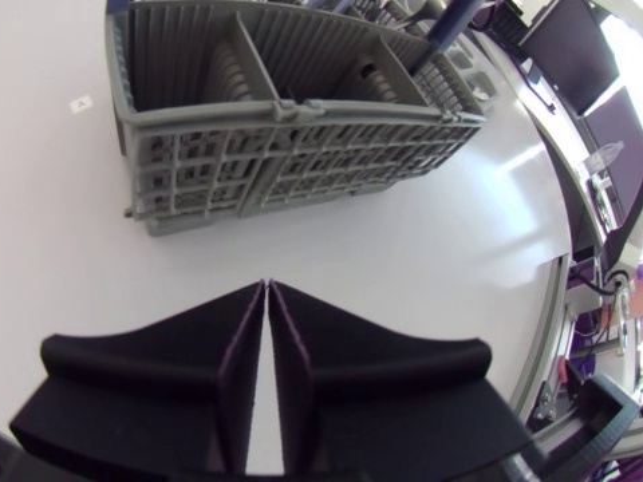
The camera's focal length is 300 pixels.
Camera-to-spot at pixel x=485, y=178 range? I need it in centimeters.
It's 39.1 centimeters away.
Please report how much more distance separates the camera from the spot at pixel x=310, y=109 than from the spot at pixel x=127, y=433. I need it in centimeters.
I'd say 9.0 centimeters.
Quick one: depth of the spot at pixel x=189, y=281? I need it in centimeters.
I'd estimate 17.3 centimeters.
